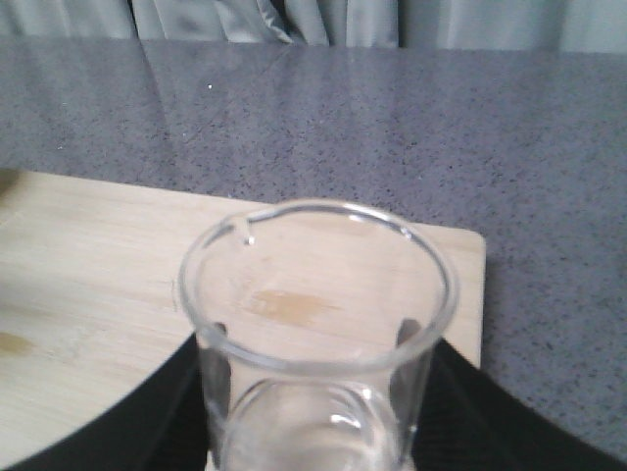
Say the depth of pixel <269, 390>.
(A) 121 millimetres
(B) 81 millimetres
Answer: (A)
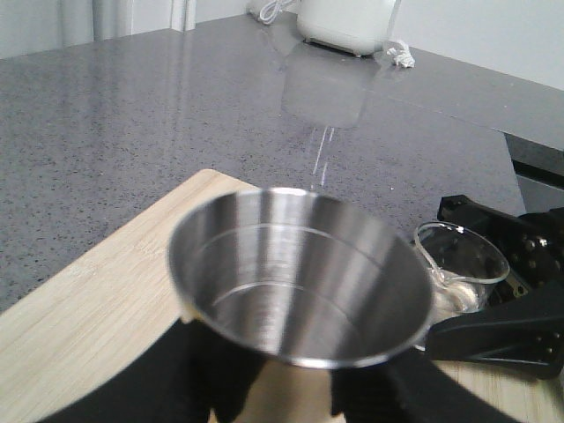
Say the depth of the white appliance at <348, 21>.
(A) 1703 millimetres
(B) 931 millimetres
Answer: (B)
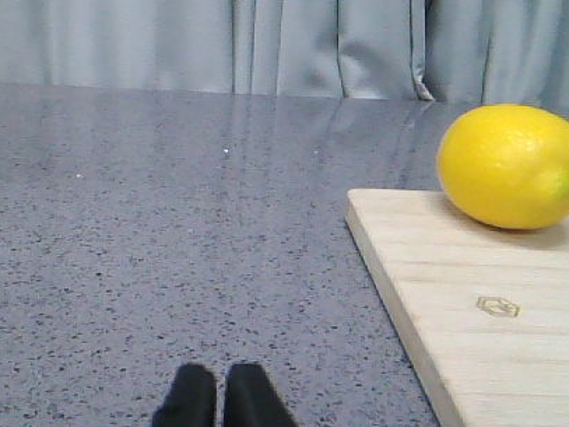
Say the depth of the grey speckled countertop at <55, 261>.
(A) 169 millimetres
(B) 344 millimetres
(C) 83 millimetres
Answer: (B)
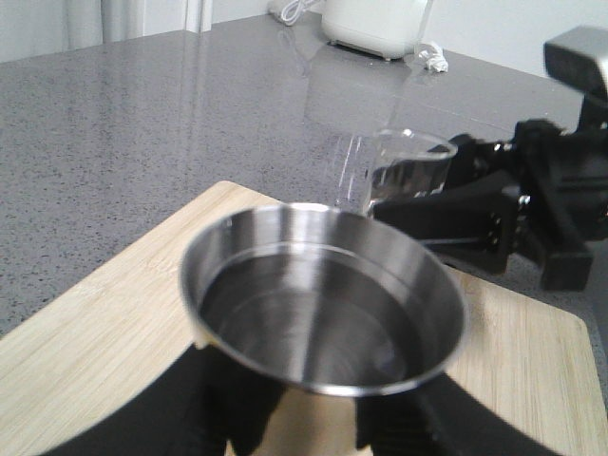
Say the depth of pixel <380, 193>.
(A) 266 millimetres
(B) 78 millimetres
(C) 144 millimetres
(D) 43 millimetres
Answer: (A)
